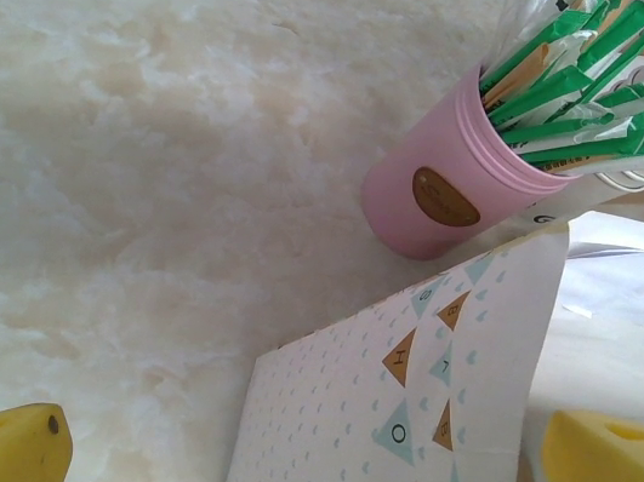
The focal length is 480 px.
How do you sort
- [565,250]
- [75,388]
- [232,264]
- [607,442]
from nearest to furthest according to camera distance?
1. [607,442]
2. [565,250]
3. [75,388]
4. [232,264]

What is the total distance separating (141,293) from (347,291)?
0.530 feet

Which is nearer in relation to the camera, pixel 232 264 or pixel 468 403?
pixel 468 403

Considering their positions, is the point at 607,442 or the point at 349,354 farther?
the point at 349,354

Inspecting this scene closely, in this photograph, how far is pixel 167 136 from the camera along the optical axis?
1.254ft

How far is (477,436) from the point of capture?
0.340 feet

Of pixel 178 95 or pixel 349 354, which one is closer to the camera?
pixel 349 354

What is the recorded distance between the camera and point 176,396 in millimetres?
313

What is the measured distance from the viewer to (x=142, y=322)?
32.2cm

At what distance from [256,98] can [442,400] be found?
364mm

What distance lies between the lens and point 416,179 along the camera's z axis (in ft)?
1.189

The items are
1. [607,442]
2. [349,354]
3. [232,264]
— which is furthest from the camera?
[232,264]

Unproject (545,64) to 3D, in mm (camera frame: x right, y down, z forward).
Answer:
(111, -88, 244)

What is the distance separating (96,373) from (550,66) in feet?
1.042

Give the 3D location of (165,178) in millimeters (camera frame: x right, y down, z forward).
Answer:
(-122, -49, 368)

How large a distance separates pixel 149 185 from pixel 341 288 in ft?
0.563

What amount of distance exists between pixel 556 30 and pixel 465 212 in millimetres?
139

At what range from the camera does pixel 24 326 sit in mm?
293

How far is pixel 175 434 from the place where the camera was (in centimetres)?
30.4

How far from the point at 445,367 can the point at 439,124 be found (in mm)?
244

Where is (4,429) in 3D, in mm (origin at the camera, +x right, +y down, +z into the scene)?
(-53, 31, 75)

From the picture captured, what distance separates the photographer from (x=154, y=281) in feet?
1.101

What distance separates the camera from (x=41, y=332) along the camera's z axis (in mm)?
295
